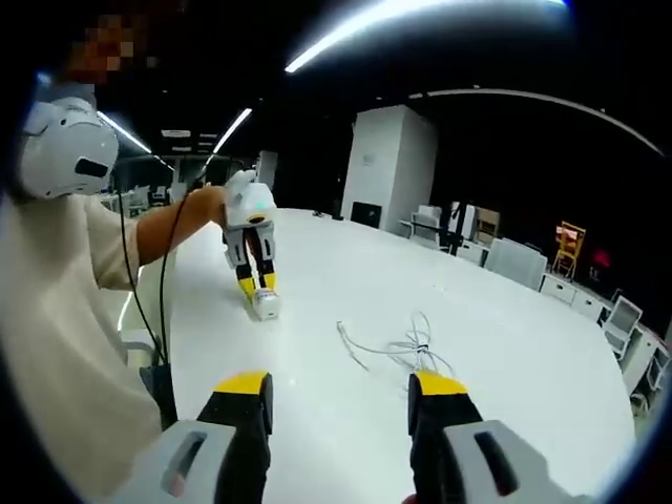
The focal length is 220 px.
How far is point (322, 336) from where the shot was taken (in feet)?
0.977

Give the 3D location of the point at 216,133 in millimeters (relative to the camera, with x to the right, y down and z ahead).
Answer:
(-3066, -3349, 4246)

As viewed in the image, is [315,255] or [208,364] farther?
[315,255]

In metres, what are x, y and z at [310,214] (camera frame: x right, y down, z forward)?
(-0.223, -0.411, 1.724)

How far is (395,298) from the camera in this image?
17.91 inches

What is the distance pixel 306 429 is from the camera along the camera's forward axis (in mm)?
154

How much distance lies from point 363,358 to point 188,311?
10.44 inches

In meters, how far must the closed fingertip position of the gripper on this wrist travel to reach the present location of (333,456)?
0.101

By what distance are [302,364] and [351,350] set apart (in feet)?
0.231

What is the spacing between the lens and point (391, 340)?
0.310m

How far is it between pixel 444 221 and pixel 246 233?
2.996m

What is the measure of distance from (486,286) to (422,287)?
330 millimetres

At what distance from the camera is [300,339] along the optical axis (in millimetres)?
281

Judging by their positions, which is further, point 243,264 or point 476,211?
point 476,211

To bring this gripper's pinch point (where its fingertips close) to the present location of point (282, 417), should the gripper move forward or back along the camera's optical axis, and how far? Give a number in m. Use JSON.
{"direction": "forward", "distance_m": 0.035}

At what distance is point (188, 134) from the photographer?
12.951ft

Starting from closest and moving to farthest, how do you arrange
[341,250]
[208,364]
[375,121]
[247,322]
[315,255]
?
[208,364] → [247,322] → [315,255] → [341,250] → [375,121]

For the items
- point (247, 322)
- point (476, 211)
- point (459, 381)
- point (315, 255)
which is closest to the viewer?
point (459, 381)

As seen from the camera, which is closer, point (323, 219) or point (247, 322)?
point (247, 322)

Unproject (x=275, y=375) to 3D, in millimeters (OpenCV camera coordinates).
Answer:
(-68, 117, 212)

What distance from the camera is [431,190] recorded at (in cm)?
341.2

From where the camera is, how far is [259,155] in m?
4.549

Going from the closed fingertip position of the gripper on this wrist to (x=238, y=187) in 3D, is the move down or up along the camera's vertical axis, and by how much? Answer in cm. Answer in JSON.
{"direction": "up", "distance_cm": 16.5}

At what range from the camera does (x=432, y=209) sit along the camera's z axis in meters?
2.552

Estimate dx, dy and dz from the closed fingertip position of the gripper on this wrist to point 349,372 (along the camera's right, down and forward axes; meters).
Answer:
(0.001, 0.067, 0.110)

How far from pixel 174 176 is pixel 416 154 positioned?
5.700 metres

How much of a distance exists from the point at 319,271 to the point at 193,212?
1.053ft
